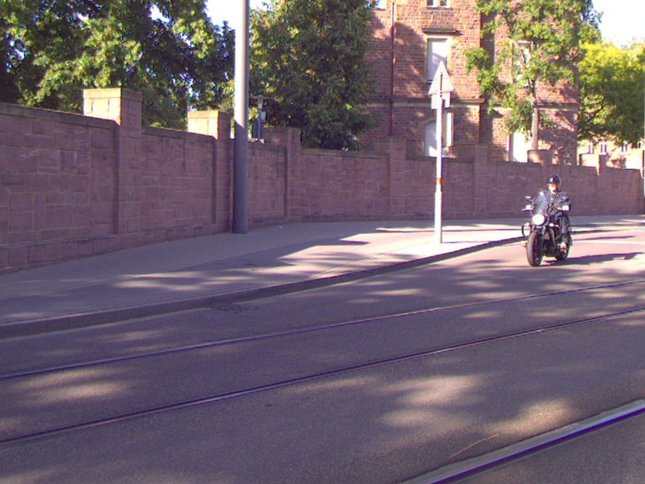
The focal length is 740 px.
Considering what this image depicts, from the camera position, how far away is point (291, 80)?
84.1ft

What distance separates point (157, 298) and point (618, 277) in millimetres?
7435

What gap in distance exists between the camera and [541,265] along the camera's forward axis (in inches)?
526

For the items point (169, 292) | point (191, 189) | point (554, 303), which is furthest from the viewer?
point (191, 189)

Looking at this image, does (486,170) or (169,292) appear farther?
(486,170)

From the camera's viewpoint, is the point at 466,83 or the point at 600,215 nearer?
the point at 600,215

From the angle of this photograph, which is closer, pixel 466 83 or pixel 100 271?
pixel 100 271

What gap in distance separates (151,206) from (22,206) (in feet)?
12.4

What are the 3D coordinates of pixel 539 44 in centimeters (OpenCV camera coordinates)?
(1097, -968, 3848)

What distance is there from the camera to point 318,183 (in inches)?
880

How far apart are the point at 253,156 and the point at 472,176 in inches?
461

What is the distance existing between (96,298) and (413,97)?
37.3 meters

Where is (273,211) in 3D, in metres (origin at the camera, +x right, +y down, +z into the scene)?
(-1.38, -0.80, 20.45)

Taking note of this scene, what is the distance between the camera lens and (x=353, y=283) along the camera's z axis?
10.7m

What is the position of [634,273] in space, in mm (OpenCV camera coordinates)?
(5114, 464, 12982)

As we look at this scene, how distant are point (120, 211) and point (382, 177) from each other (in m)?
13.1

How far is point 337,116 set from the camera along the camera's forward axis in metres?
25.4

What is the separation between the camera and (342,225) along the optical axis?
19404 millimetres

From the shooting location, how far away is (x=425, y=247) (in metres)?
15.1

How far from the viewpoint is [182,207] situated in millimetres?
15187

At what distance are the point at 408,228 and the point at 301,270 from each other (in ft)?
28.3

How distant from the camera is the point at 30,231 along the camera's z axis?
1054cm

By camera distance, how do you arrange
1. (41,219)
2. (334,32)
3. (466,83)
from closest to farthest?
(41,219) → (334,32) → (466,83)
